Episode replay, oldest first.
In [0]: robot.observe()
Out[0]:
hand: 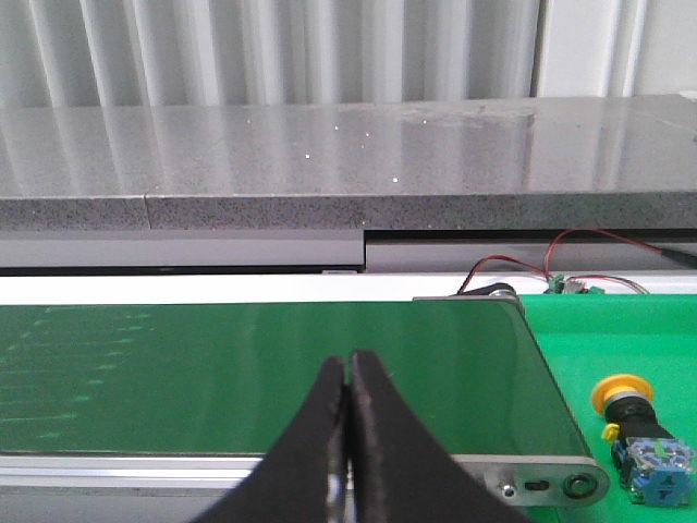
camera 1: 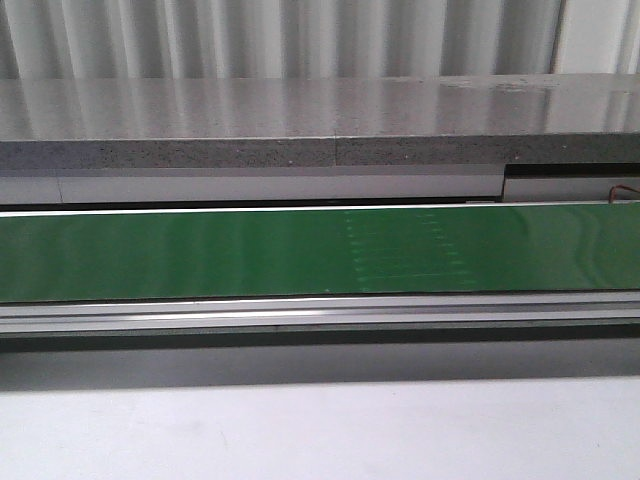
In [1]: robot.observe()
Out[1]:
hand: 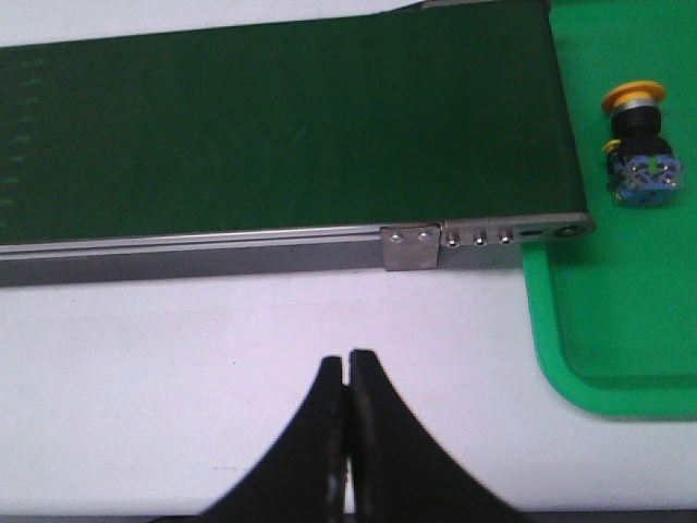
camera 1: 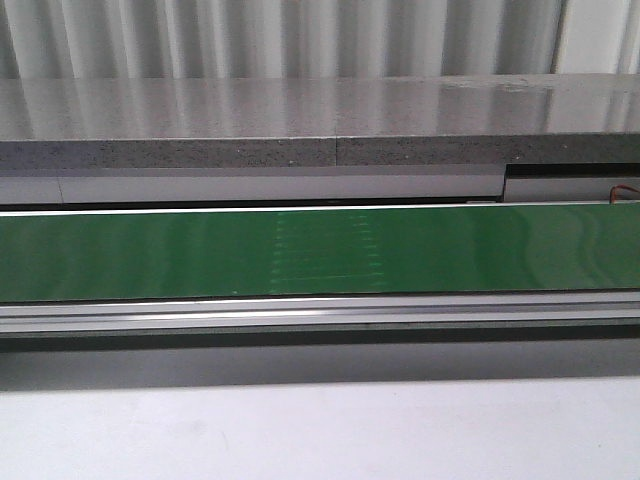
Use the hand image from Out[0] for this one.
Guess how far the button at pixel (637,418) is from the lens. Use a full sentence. The z-distance from the camera to the button at pixel (637,418) is 0.34 meters.
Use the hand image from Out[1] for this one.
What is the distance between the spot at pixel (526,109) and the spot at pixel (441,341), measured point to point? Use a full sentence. Measured in 3D, the distance from the spot at pixel (526,109) to the spot at pixel (441,341) is 0.15 meters.
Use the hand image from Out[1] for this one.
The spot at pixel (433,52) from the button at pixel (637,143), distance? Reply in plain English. Straight-line distance, the spot at pixel (433,52) to the button at pixel (637,143): 0.14 meters.
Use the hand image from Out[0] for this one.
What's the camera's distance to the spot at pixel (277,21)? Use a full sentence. The distance from the camera to the spot at pixel (277,21) is 0.98 meters.
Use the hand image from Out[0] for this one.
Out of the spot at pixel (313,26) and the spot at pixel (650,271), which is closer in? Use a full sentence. Between the spot at pixel (650,271) and the spot at pixel (313,26), the nearer to the camera turns out to be the spot at pixel (650,271).
